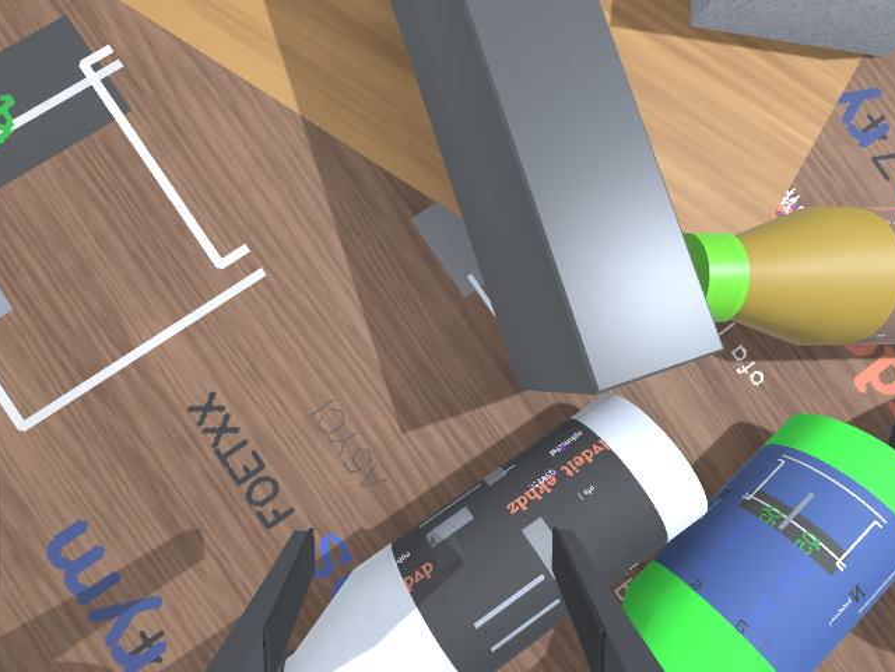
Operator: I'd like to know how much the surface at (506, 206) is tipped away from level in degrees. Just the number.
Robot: 90
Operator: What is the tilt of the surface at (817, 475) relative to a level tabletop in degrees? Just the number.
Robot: 52
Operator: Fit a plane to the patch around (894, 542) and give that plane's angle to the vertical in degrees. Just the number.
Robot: 81
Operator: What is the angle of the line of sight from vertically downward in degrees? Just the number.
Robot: 8
